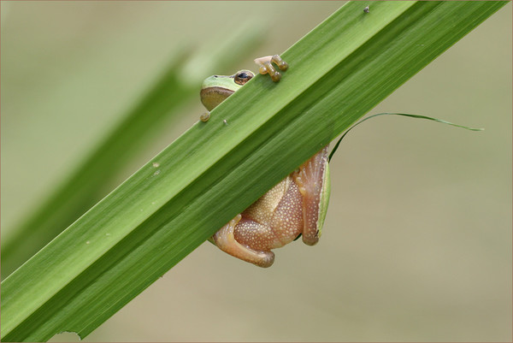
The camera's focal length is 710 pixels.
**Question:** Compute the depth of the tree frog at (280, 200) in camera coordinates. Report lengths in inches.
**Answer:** 4.9in or so.

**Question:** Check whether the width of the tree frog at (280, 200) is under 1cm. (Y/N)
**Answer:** N

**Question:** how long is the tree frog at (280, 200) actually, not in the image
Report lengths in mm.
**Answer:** around 36mm

